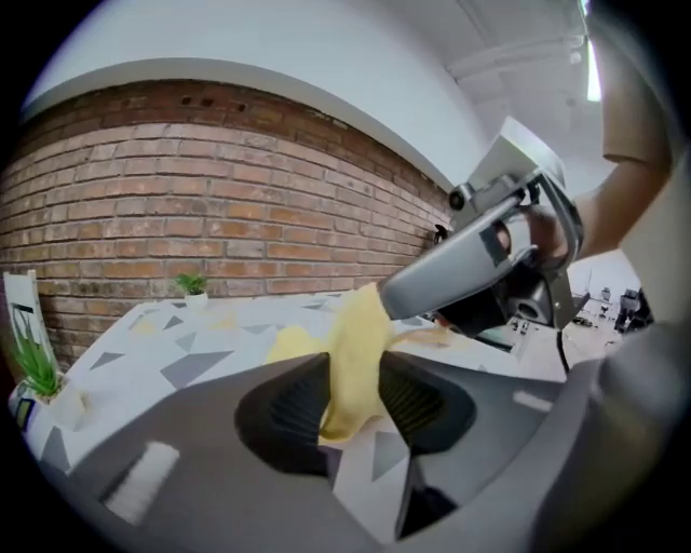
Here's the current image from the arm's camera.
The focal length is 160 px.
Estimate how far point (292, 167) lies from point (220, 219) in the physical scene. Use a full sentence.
The estimated distance from point (292, 167) to point (220, 219) is 11.0 inches.
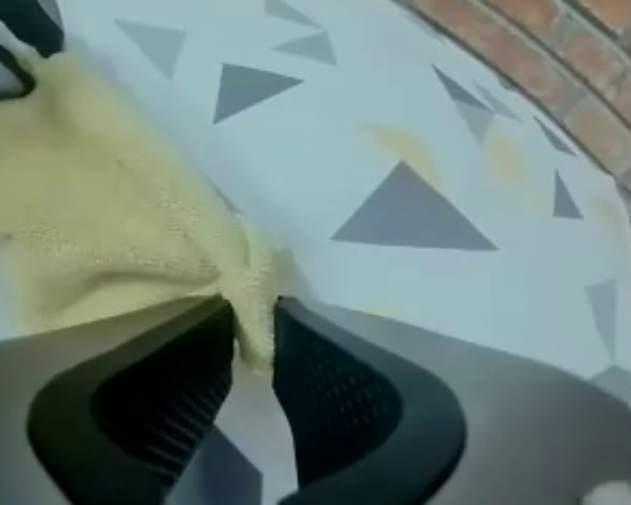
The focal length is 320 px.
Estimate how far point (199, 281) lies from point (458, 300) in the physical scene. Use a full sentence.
The estimated distance from point (199, 281) to point (458, 300) is 5.0 inches.
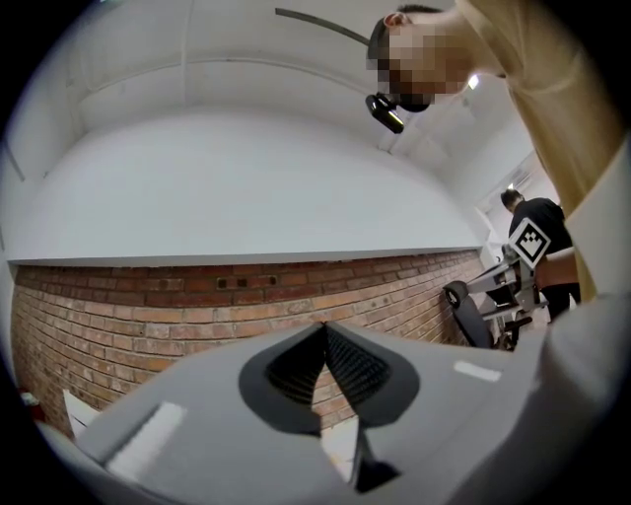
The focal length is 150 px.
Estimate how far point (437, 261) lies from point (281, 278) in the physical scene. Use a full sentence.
The estimated distance from point (437, 261) to point (281, 278) is 48.6 inches.
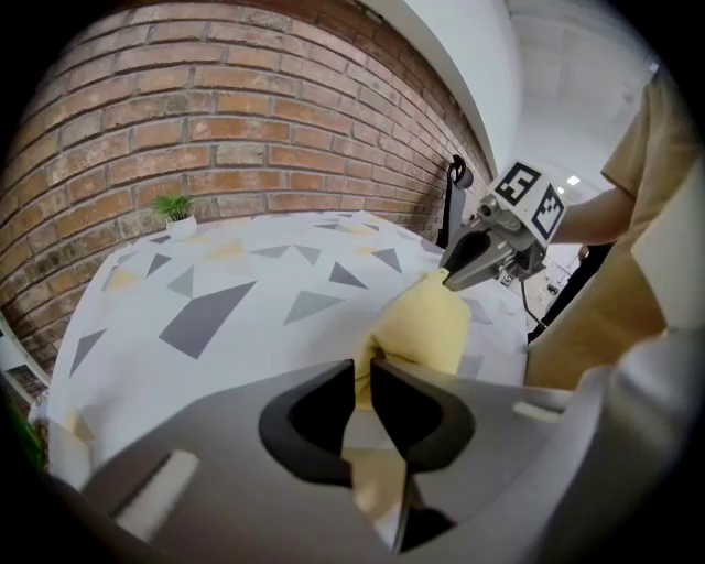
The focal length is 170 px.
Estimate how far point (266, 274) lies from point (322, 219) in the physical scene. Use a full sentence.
The estimated distance from point (266, 274) to point (322, 219) is 11.3 inches.
